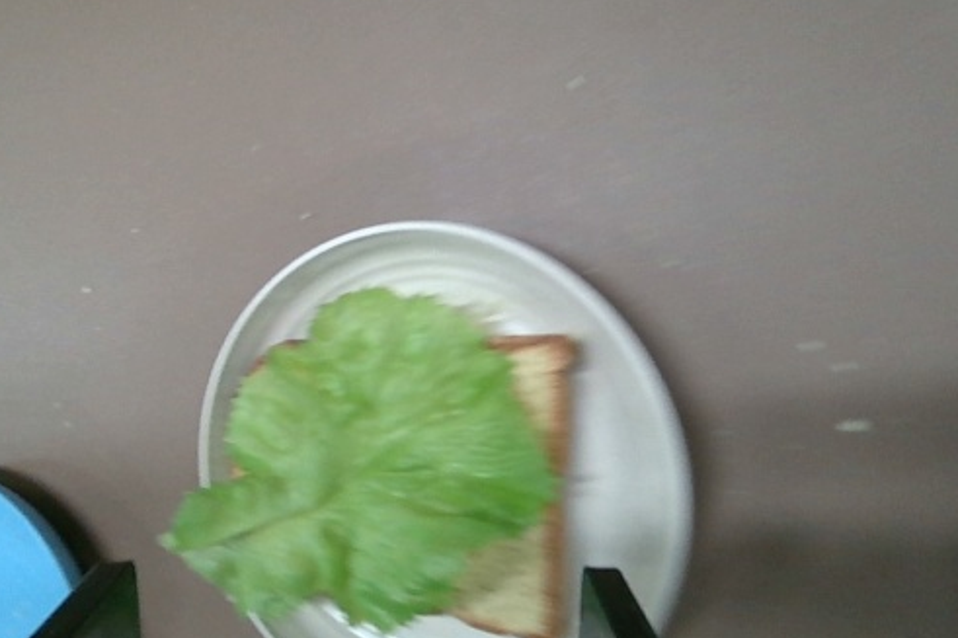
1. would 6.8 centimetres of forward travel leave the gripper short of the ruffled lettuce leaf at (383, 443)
Yes.
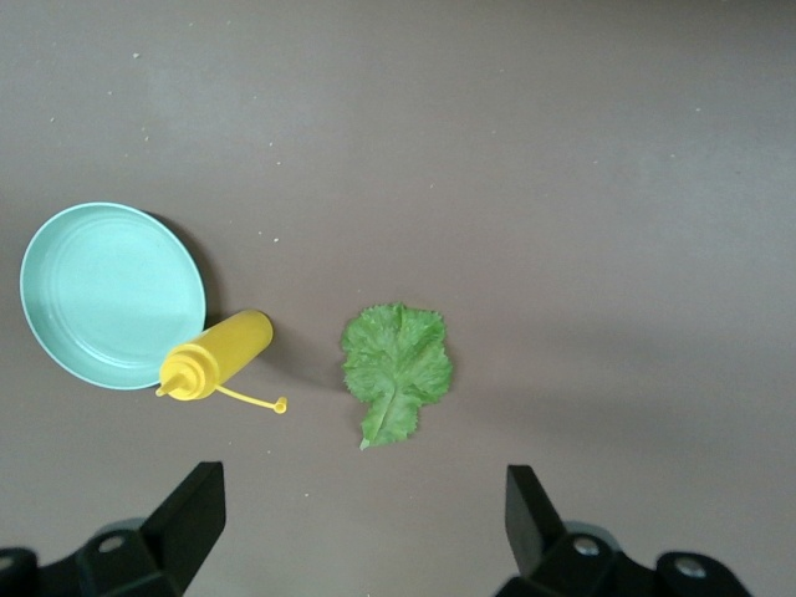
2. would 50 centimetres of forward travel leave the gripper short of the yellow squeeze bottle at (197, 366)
No.
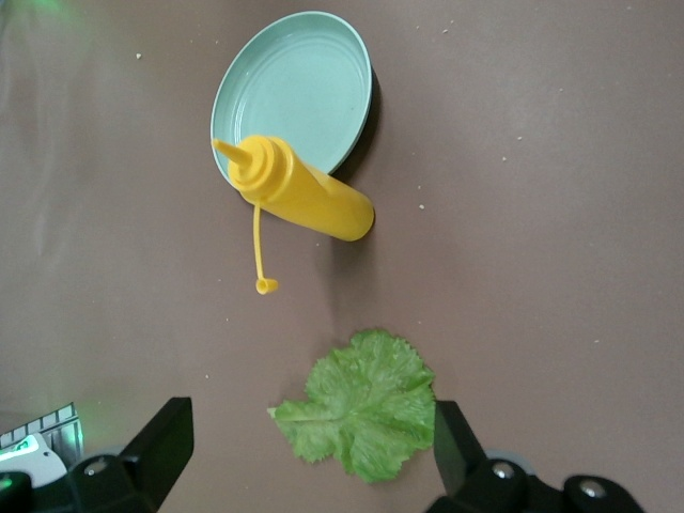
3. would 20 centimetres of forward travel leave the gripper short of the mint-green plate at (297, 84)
Yes.
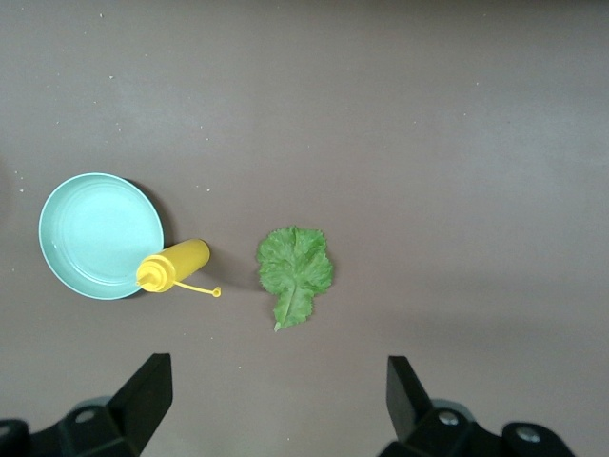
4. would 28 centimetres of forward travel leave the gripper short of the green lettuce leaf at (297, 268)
Yes.
